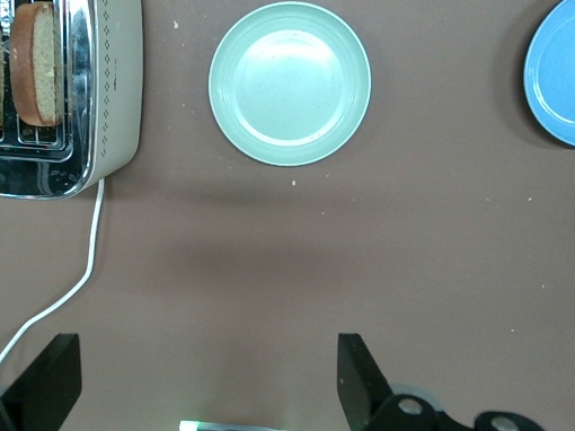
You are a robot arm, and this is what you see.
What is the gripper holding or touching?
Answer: The gripper isn't holding or touching anything.
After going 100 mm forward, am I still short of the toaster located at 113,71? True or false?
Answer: True.
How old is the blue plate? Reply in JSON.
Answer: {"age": null, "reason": "can't tell from the photo"}
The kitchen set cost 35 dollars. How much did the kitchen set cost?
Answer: The kitchen set cost 35 dollars.
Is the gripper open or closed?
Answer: It is open.
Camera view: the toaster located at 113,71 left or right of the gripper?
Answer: Left.
